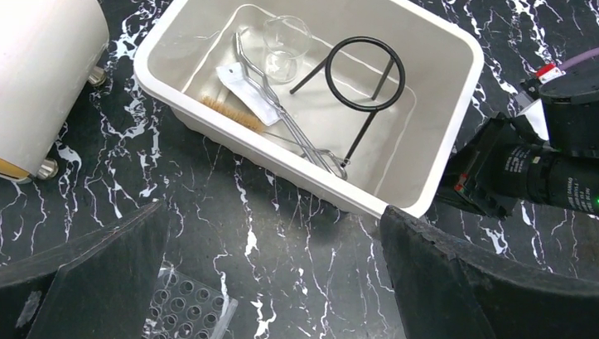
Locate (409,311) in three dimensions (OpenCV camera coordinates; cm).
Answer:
(3.6, 4.7, 12.0)

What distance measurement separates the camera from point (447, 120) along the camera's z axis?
13.57 inches

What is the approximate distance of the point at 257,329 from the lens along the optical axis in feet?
1.31

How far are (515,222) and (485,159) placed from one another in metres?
0.18

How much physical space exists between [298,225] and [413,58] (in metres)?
0.24

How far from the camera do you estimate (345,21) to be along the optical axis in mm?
413

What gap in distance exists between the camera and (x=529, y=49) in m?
0.57

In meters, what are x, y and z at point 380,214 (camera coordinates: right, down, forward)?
(0.068, 0.038, 0.309)

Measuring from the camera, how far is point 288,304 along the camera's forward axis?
413 mm

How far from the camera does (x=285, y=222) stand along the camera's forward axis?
435 millimetres

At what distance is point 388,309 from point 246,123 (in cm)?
27.9

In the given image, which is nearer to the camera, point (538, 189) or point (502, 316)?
point (502, 316)

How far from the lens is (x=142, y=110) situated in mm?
435

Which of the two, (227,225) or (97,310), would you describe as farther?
(227,225)

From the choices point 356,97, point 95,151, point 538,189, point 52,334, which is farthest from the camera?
point 356,97

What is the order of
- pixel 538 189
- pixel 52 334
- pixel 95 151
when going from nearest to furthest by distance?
pixel 52 334
pixel 538 189
pixel 95 151

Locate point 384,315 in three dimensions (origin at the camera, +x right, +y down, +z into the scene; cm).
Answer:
(10.0, 17.3, 43.1)

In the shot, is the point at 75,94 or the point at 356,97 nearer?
the point at 75,94

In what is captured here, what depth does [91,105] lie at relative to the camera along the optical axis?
42.5 cm

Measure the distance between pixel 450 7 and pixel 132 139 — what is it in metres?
0.50

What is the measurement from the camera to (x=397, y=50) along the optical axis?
41.6 cm

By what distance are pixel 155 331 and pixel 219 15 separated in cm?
35.7

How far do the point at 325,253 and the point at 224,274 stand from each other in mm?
122
